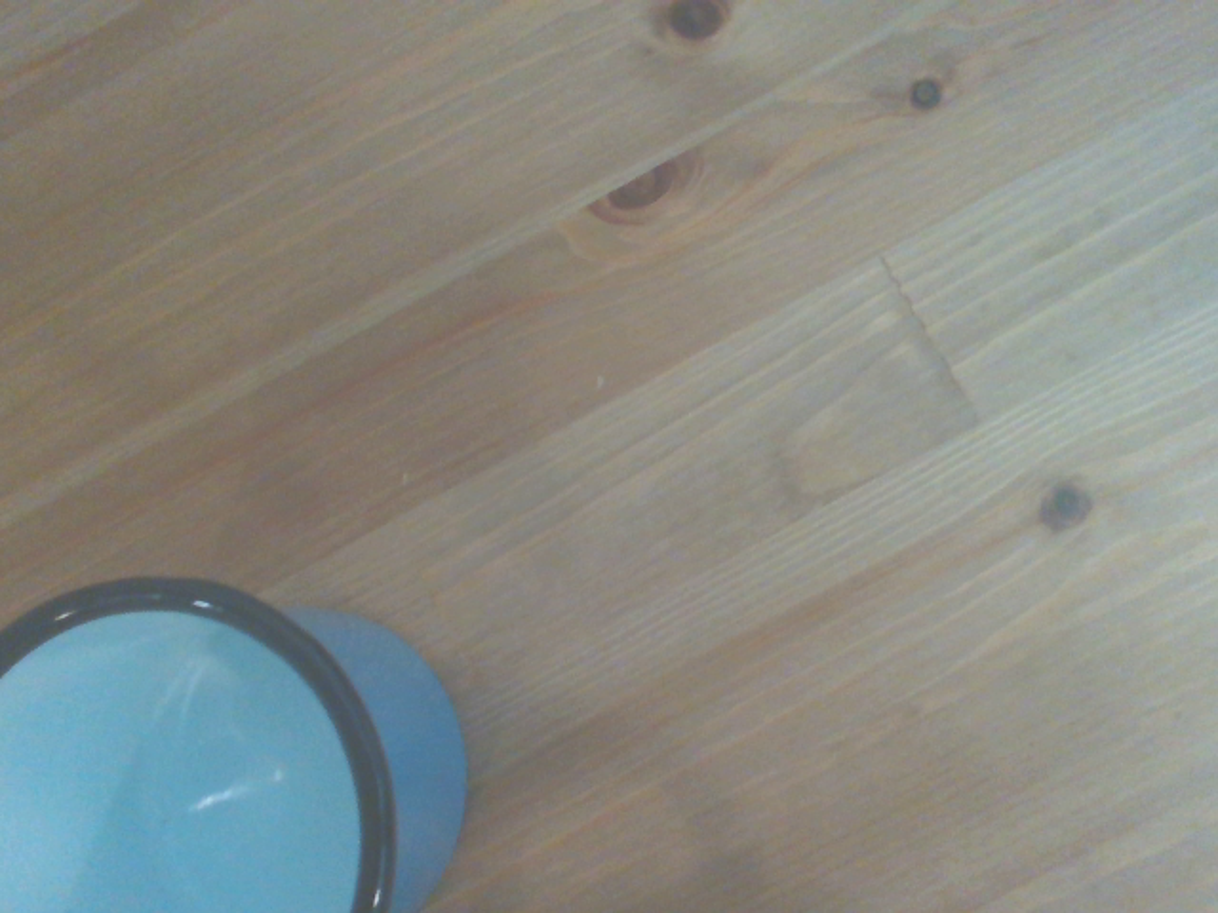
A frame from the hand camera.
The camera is 275 mm above the table.
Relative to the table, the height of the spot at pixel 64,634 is 78 mm.
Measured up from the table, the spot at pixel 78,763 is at 73 mm.
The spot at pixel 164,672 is 72 mm above the table.
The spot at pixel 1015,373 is 0 mm above the table.
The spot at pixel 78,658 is 77 mm above the table.
